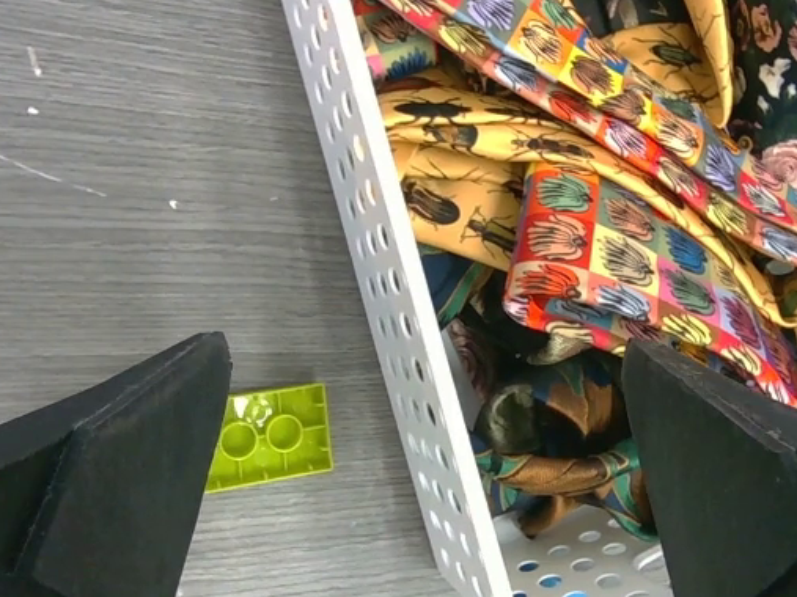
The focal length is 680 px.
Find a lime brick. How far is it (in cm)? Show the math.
Location: (272, 435)
Opposite edges: (259, 389), (272, 481)
Apparent size = √((272 − 259)² + (481 − 389)²) = 93 px
True size ≈ 3.3 cm
Distance = focal length × true size / apparent size = 680 × 3.3 / 93 = 24.1 cm
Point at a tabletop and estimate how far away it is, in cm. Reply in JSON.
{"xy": [5, 126], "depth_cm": 23.1}
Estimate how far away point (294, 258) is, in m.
0.26
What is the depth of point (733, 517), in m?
0.10
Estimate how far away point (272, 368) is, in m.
0.26
